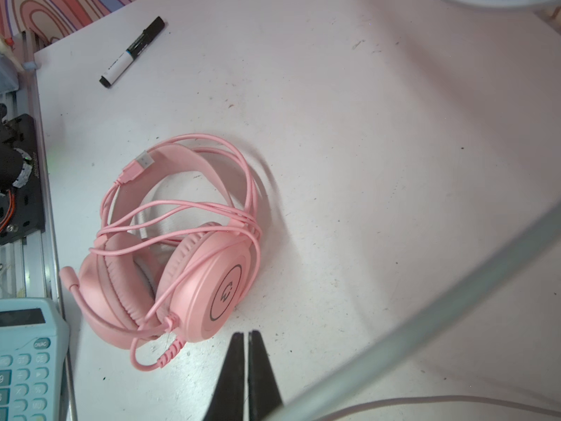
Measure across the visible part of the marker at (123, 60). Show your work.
Actual size: about 14.6 cm
Endpoints: (102, 84), (162, 19)
Apparent size = sqrt((162 - 102)^2 + (84 - 19)^2) = 88 px
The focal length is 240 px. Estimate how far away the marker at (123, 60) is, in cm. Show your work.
Distance = focal length * actual size / apparent size = 240 * 14.6 / 88 = 39.8 cm
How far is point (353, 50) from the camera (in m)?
0.337
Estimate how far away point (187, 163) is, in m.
0.301
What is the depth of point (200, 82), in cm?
36.5
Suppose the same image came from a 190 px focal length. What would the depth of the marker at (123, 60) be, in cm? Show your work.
Distance = focal length * actual size / apparent size = 190 * 14.6 / 88 = 31.5 cm
